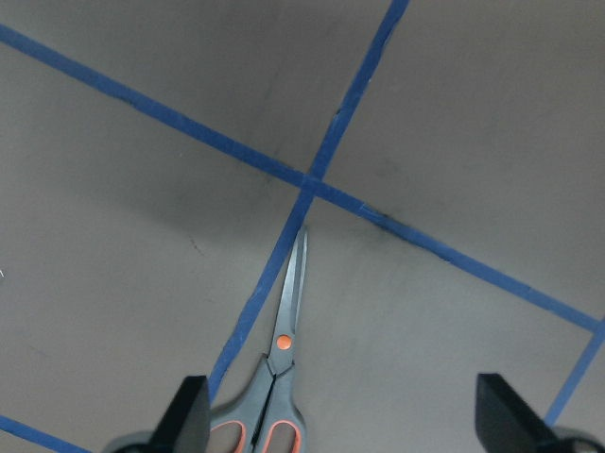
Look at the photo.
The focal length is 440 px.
Q1. The scissors @ 266,406: how far in front of the fingers, along the direction the hand points?
A1. Only counting the approach direction, the scissors @ 266,406 is forward of the fingertip plane by 13.8 cm.

Q2. To center the gripper on the scissors @ 266,406, go left or right?
A2. With respect to the fingers, the scissors @ 266,406 is located on the left.

Q3. Would the jaws have to travel up or down in the wrist-cam image to be aimed directly at the scissors @ 266,406?
A3. To be aimed dead at the scissors @ 266,406, I should move in my camera view down.

